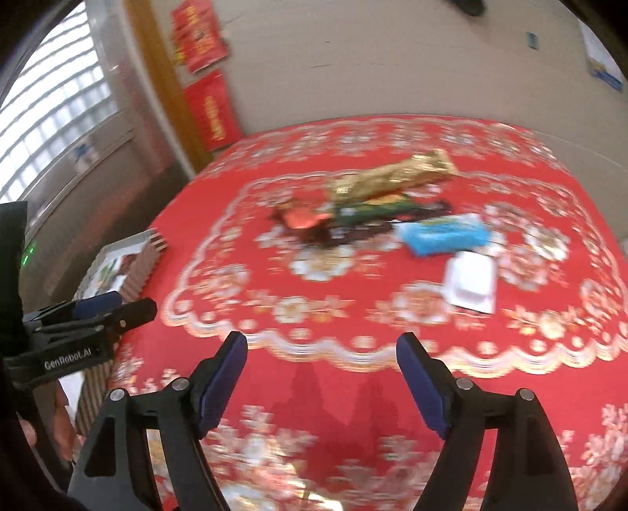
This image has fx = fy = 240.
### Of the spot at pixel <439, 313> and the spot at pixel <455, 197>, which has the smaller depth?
The spot at pixel <439, 313>

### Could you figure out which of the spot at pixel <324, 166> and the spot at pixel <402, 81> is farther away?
The spot at pixel <402, 81>

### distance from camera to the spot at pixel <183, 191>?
19.0 inches

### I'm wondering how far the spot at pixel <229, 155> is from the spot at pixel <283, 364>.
22.2 inches

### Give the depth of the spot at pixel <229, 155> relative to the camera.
21.6 inches

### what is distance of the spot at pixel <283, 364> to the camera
7.0 inches

